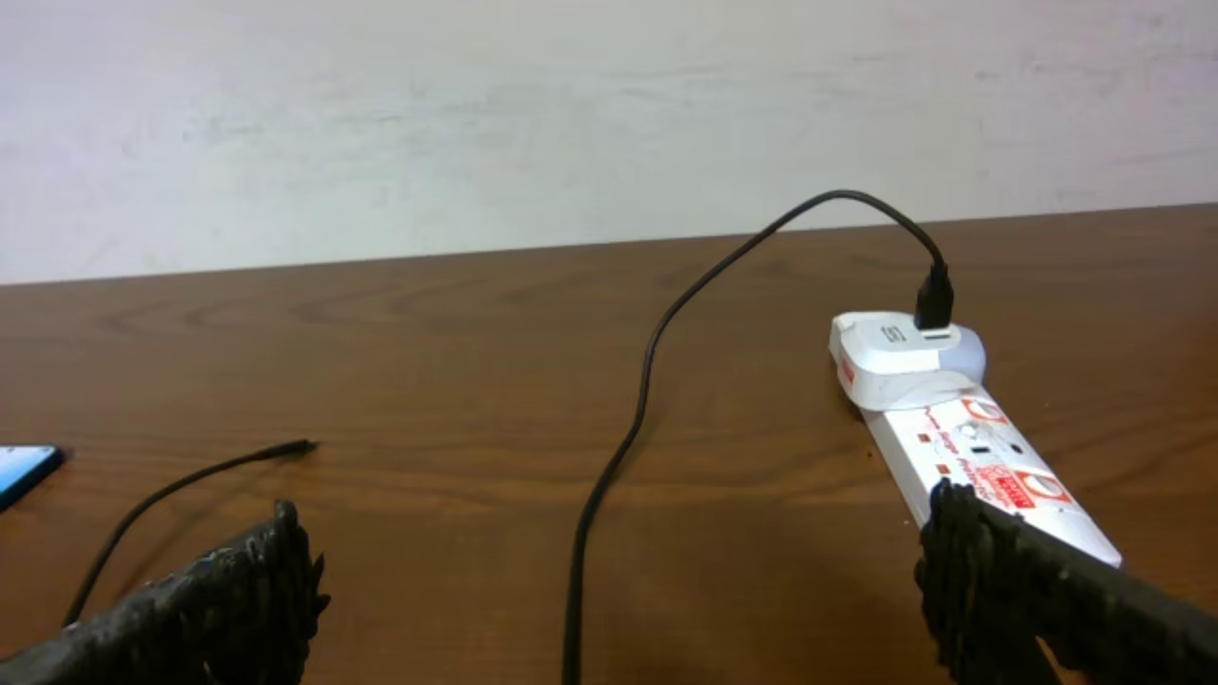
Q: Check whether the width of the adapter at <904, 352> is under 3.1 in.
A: Yep
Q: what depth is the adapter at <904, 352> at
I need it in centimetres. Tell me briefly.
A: The range from the camera to the adapter at <904, 352> is 31.7 cm.
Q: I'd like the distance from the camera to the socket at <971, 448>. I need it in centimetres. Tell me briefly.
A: The distance from the camera to the socket at <971, 448> is 29.7 cm.
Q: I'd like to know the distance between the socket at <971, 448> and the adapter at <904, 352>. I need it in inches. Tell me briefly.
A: Measured point to point, the socket at <971, 448> and the adapter at <904, 352> are 2.2 in apart.
